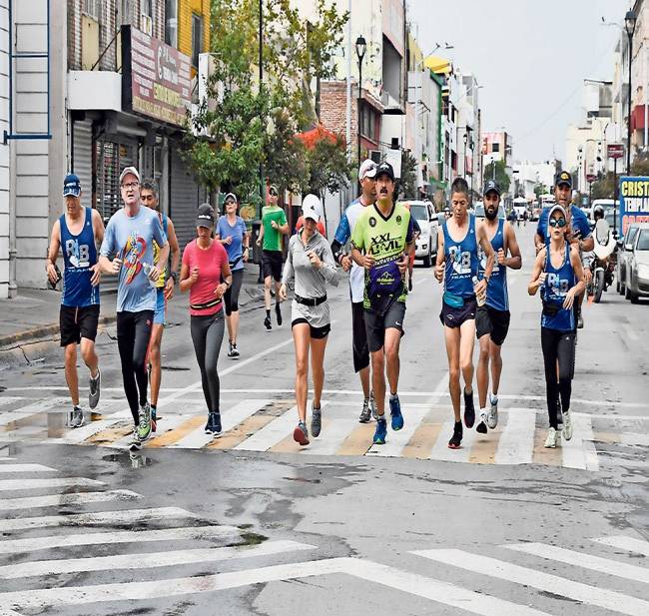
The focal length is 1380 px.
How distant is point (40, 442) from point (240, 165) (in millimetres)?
23532

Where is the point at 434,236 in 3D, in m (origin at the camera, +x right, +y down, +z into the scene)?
(3.92, -2.55, 48.84)

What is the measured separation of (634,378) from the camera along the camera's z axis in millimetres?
15828

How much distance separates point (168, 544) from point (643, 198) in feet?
128

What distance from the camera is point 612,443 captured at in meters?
11.2

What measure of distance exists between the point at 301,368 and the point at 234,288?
7001 millimetres

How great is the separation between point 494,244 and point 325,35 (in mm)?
34507

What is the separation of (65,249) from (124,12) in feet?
69.0

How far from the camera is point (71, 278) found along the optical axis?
12.1 m

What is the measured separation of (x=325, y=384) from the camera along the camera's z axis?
14.9 m

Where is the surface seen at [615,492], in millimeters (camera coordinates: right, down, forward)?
(1924, 1221, 9094)

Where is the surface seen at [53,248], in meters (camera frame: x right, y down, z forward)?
(-2.39, -0.53, 12.13)

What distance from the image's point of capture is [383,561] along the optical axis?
23.2 ft

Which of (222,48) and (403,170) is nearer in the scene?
(222,48)

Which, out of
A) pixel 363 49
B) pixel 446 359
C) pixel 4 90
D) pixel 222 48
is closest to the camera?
pixel 446 359

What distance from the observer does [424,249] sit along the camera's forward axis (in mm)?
45688

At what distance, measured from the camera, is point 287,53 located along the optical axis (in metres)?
47.5

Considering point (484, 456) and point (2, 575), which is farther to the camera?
point (484, 456)

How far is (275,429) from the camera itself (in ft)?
38.4

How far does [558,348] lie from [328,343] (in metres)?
8.80

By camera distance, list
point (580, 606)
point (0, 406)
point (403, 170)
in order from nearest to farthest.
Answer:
point (580, 606) → point (0, 406) → point (403, 170)

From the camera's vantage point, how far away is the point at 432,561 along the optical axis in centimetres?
708
